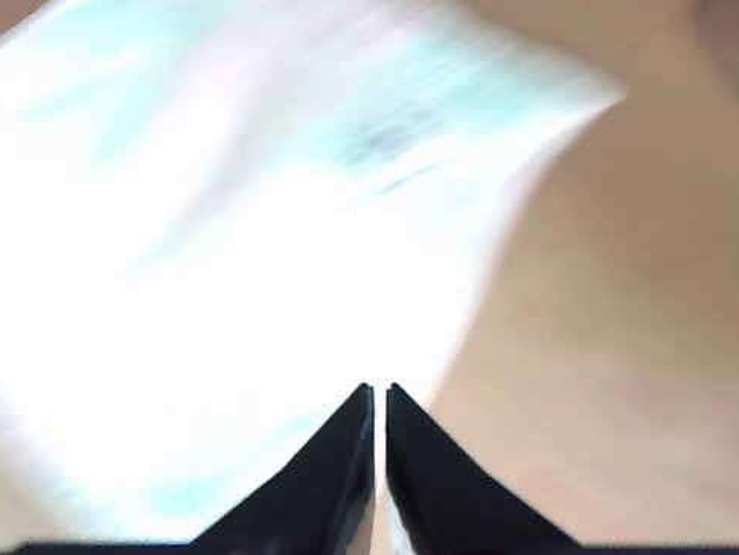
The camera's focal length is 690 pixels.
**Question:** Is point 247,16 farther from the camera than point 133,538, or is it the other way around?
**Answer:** It would be point 247,16.

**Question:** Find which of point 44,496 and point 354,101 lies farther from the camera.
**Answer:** The farther one is point 354,101.

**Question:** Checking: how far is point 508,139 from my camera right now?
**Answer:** I'd estimate 0.267 m.

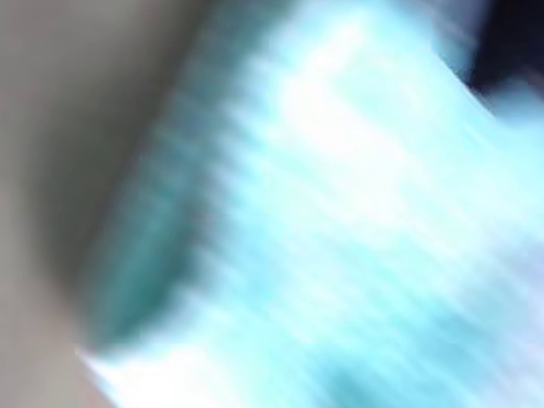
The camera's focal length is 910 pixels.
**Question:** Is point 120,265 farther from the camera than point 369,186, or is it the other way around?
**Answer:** It would be point 369,186.

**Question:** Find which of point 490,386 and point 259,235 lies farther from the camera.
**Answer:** The farther one is point 490,386.

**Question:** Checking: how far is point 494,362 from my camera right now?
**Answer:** I'd estimate 0.223 m.

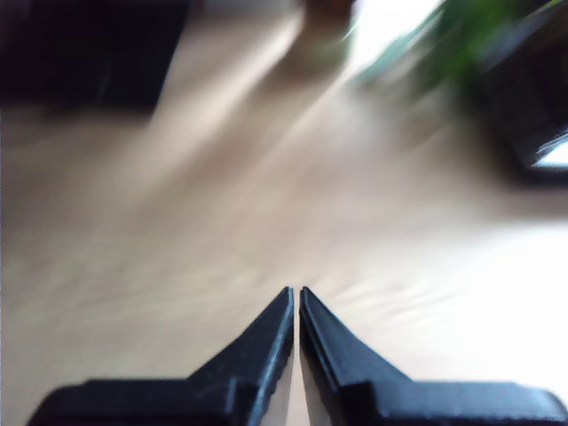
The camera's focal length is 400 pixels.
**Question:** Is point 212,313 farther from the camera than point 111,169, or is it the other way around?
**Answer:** It would be point 111,169.

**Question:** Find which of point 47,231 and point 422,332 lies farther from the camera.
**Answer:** The farther one is point 47,231.

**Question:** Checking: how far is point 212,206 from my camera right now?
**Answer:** I'd estimate 0.325 m.

